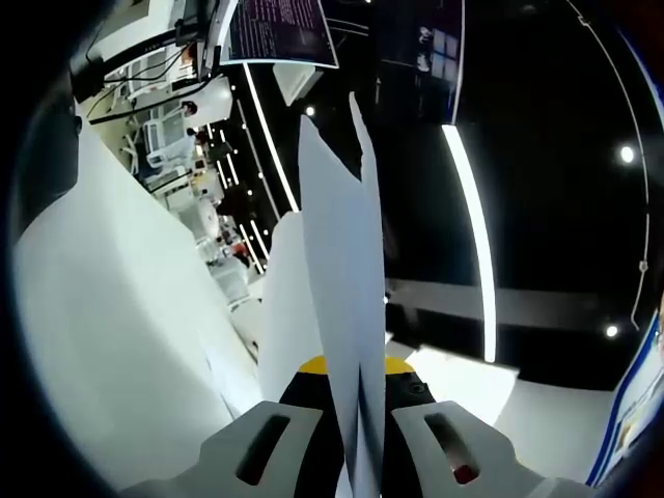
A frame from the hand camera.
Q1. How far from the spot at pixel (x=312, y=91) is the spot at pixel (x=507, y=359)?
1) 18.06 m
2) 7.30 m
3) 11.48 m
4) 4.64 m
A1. 4)

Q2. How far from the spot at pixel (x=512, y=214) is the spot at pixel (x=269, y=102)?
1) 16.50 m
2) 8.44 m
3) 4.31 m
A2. 3)

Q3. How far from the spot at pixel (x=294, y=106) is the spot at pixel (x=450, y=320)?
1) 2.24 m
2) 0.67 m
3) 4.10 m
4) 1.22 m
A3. 3)

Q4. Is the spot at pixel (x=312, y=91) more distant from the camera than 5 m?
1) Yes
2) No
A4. 2)

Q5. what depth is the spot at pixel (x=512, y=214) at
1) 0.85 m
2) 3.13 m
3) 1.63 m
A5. 3)

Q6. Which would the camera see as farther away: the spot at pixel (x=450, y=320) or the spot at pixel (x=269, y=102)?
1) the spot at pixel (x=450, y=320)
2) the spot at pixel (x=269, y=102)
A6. 2)

